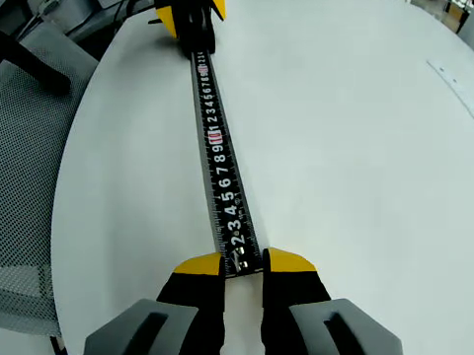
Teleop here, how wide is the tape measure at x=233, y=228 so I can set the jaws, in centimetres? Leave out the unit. 2.4
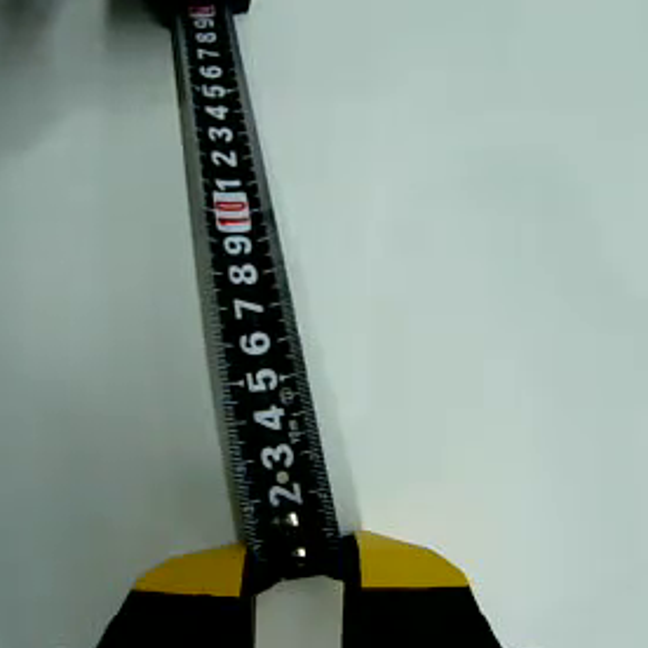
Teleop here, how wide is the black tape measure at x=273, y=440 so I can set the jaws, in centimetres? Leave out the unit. 2.2
